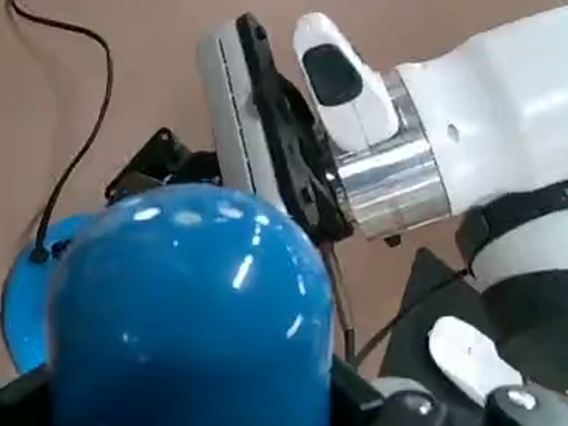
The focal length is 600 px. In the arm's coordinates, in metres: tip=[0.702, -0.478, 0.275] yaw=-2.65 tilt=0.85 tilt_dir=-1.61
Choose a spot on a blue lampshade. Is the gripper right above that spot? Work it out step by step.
Blue lampshade: pixel (190, 340)
Going straight down, the gripper lands at: (209, 333)
Offset right in the picture ≈ -0.025 m
Offset up in the picture ≈ -0.015 m
Picture right, in the arm's axes = (cos(yaw), sin(yaw)) = (cos(-2.65), sin(-2.65)) = (-0.882, -0.472)
Picture up, in the arm's axes = (-sin(yaw), cos(yaw)) = (0.472, -0.882)
Move = offset right × picture right + offset up × picture up = -0.025 × (-0.882, -0.472) + (-0.015) × (0.472, -0.882) = (0.015, 0.025) m
Target = tip + move = (0.702, -0.478) + (0.015, 0.025) = (0.717, -0.453) m
Length of the move = √(0.015² + 0.025²) = 0.029 m
Lined up (within 0.02 m)? 0.029 ≥ 0.02, so no
